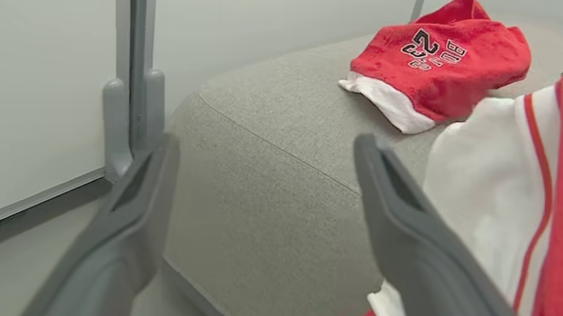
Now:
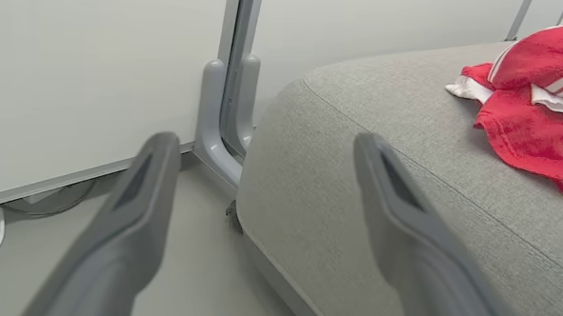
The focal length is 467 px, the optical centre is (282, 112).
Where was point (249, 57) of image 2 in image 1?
[151, 72]
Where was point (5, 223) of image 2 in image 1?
out of view
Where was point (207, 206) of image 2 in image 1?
hidden
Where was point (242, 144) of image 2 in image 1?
hidden
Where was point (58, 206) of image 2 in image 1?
out of view
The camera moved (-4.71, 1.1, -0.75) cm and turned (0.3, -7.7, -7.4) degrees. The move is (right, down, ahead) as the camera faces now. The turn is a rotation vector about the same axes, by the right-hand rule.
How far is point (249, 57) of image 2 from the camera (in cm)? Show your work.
Match in image 1: (151, 72)
Lens distortion: small
Corrected for the turn = (151, 72) rotated by (-0.3, 7.7, 7.4) degrees = (222, 63)
Parallax in x = 222 - 249 = -27 px
Pixels from centre = 222 - 282 = -60 px
Depth = (focal length * move right - pixels from centre * move ahead) / parallax = (467 * (-4.71) - (-60) * (-0.75)) / (-27) = (-2199.57 - 45) / (-27) = -2244.57 / (-27) = 83.1 cm
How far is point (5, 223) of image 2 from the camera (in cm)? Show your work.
Match in image 1: out of view, so can't triangulate
Estimated depth: about 70.2 cm
